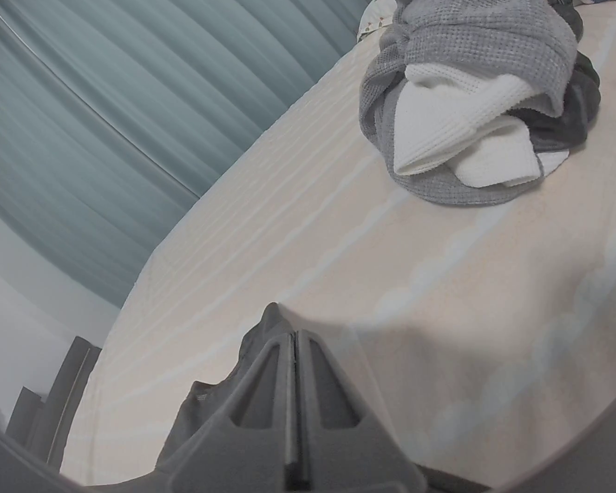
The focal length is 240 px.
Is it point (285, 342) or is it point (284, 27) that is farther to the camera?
point (284, 27)

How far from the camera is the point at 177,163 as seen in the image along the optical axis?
127.1 centimetres

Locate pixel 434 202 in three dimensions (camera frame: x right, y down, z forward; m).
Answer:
(0.095, -0.030, 0.169)

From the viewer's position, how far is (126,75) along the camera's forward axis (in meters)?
0.90

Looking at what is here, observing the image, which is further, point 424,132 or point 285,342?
point 424,132

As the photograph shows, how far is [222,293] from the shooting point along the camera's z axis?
1.069ft

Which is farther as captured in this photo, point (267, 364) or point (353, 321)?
point (353, 321)

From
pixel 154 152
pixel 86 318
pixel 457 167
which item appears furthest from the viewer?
pixel 86 318

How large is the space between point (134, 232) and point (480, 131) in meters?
1.94

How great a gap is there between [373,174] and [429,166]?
4.13 inches

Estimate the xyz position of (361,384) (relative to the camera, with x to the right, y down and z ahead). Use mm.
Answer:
(32, 82, 135)

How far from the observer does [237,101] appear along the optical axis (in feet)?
3.73

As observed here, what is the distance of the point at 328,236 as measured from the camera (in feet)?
0.78

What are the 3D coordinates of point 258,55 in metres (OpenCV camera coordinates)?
(-0.253, -0.999, 1.015)

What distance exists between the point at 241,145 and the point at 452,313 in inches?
54.98

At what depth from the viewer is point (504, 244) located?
0.12 m

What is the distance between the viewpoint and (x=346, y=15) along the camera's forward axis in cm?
96.0

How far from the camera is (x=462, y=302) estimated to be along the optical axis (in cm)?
12.1

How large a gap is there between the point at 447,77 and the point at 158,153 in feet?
5.05

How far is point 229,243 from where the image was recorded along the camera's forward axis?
42.2 centimetres

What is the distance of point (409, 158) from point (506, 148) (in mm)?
58

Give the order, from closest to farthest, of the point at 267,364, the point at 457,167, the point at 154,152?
the point at 267,364 < the point at 457,167 < the point at 154,152

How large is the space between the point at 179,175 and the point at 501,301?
5.158 ft
